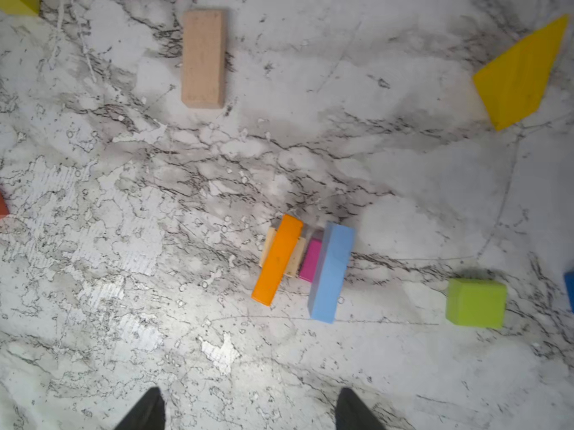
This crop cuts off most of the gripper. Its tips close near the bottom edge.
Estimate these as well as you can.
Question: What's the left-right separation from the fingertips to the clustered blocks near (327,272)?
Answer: right: 5.1 cm

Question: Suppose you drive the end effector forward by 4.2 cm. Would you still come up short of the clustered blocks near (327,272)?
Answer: yes

